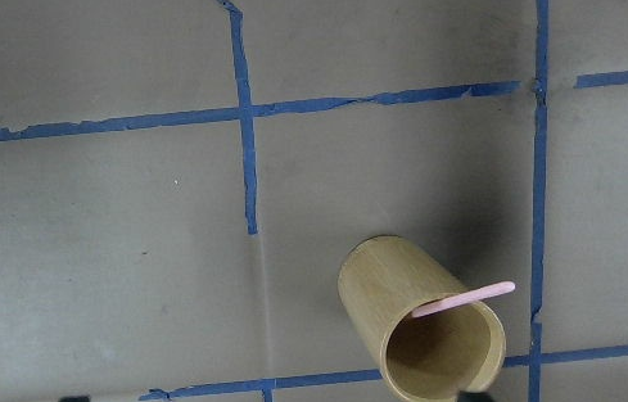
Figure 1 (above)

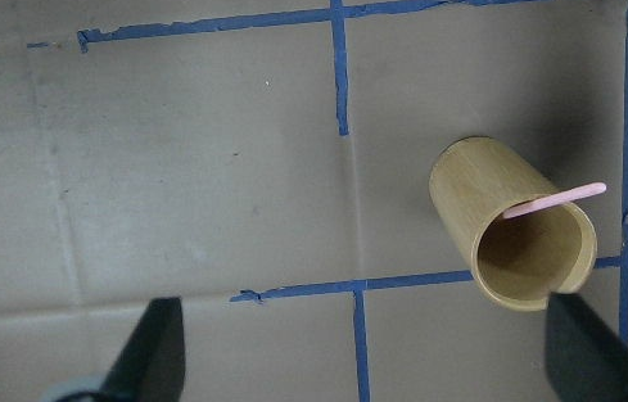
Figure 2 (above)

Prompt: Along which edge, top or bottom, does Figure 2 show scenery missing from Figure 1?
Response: bottom

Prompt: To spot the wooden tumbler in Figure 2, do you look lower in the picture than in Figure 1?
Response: no

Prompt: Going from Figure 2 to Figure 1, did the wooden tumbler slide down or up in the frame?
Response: down

